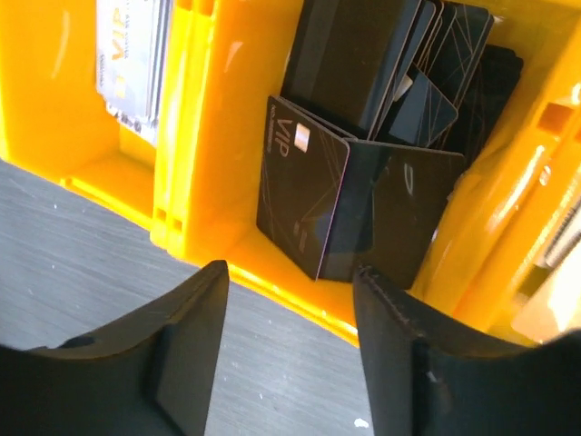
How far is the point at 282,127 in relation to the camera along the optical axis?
185 mm

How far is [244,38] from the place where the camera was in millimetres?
146

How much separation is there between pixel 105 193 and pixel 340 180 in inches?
5.96

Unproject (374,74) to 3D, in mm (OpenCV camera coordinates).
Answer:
(34, -58, 158)

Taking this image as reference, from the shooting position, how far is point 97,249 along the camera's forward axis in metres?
0.336

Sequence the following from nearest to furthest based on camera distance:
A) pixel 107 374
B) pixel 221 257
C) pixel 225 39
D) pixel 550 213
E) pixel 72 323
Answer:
pixel 107 374 → pixel 550 213 → pixel 225 39 → pixel 221 257 → pixel 72 323

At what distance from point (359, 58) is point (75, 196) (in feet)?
0.875

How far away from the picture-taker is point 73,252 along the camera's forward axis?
355 millimetres

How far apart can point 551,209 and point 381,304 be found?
0.055 meters

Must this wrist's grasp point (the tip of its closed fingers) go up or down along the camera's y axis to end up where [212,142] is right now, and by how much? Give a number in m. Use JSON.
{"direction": "up", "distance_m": 0.050}

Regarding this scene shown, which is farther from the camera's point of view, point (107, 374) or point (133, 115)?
point (133, 115)

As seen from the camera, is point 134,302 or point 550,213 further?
point 134,302

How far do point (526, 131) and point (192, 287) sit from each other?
0.337ft

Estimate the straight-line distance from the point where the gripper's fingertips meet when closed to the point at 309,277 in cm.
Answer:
6.3

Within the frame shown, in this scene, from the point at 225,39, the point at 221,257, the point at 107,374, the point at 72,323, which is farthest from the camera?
the point at 72,323

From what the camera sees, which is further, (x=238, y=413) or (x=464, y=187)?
(x=238, y=413)

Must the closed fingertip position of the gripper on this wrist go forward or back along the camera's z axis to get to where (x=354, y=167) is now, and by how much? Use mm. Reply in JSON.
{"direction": "forward", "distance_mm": 19}

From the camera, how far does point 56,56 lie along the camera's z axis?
8.22 inches

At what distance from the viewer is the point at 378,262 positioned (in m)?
0.201

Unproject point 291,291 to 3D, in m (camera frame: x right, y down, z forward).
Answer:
(0.001, 0.038, 0.204)

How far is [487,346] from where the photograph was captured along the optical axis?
68mm

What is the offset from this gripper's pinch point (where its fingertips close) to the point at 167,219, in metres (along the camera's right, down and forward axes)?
(-0.053, -0.019, 0.023)

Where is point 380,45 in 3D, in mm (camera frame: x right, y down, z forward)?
(36, -68, 154)

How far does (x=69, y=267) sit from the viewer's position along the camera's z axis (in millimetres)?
367

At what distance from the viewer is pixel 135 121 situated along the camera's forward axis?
22.9cm

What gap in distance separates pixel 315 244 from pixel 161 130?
3.57 inches

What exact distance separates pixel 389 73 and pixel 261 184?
89 millimetres
